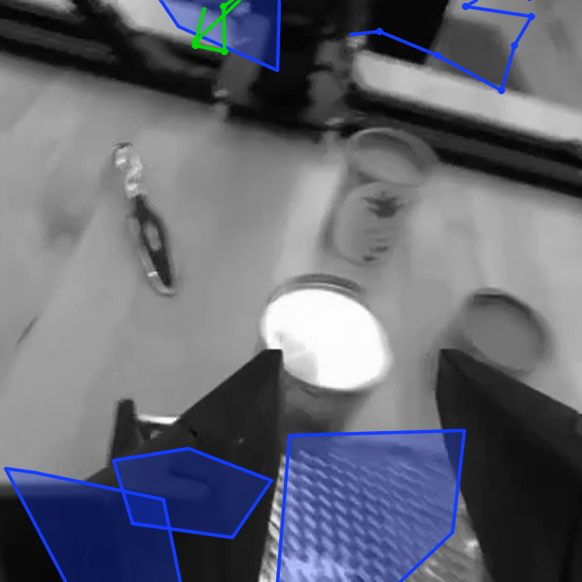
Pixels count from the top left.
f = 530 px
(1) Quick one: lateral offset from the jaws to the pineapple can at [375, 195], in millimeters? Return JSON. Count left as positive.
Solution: {"left_mm": -30}
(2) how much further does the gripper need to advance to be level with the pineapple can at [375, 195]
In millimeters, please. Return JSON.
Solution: {"result_mm": 272}
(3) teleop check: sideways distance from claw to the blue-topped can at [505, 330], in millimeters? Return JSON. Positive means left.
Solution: {"left_mm": -110}
